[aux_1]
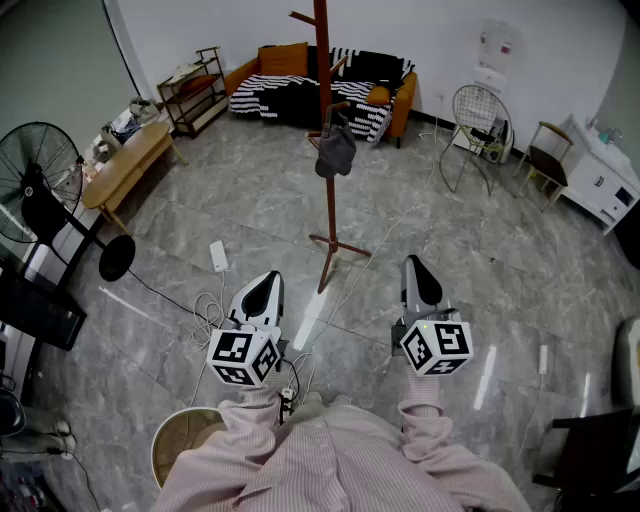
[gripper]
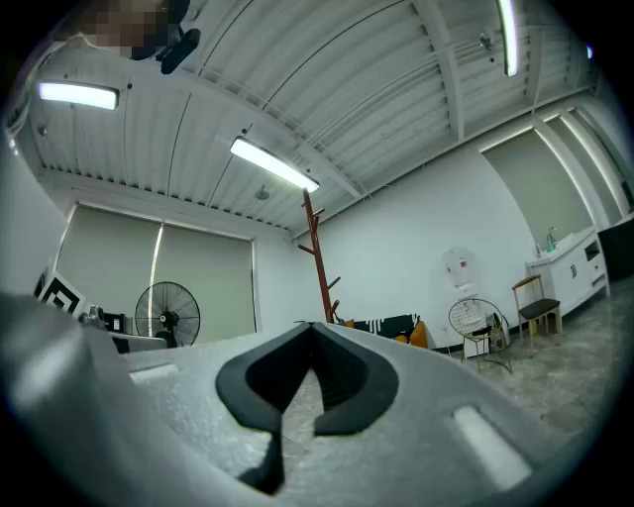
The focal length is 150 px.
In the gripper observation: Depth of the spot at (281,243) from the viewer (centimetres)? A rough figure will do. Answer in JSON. {"answer_cm": 340}
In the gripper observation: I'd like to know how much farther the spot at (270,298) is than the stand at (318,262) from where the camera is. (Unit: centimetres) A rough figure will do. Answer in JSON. {"answer_cm": 205}
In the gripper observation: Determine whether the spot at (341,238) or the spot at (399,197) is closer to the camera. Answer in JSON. {"answer": "spot at (399,197)"}
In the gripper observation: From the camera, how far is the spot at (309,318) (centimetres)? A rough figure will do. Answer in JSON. {"answer_cm": 294}
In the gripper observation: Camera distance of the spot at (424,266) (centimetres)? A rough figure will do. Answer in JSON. {"answer_cm": 178}
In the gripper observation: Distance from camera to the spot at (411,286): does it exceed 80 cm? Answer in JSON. {"answer": true}
